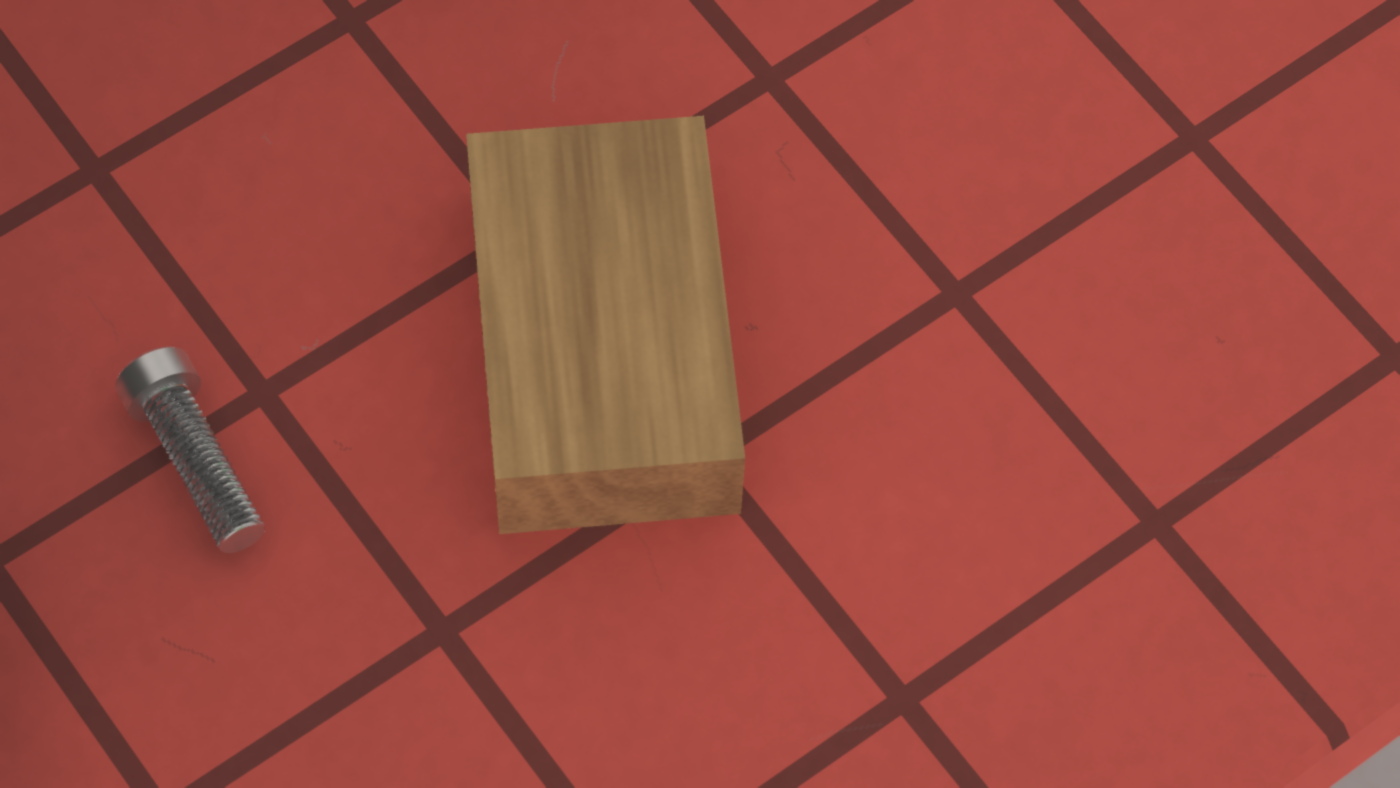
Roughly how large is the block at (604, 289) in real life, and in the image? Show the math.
Real span ~ 6.4 cm
Opposite edges: (591, 124), (624, 523)
Apparent span = sqrt((624 - 591)**2 + (523 - 124)**2) = 400 px
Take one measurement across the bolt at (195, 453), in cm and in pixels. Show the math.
Real span ~ 3.5 cm
Opposite edges: (141, 354), (246, 547)
Apparent span = sqrt((246 - 141)**2 + (547 - 354)**2) = 220 px
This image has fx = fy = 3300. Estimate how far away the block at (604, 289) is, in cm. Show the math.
Distance = focal length * real span / apparent span = 3300 * 6.4 / 400 = 52.8 cm
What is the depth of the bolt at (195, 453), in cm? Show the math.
Distance = focal length * real span / apparent span = 3300 * 3.5 / 220 = 52.5 cm
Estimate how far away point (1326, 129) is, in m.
0.550
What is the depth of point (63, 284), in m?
0.532
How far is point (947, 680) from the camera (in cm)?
50.4
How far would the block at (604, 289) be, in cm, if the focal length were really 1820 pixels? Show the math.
Distance = focal length * real span / apparent span = 1820 * 6.4 / 400 = 29.1 cm
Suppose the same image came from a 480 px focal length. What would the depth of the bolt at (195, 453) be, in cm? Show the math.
Distance = focal length * real span / apparent span = 480 * 3.5 / 220 = 7.6 cm
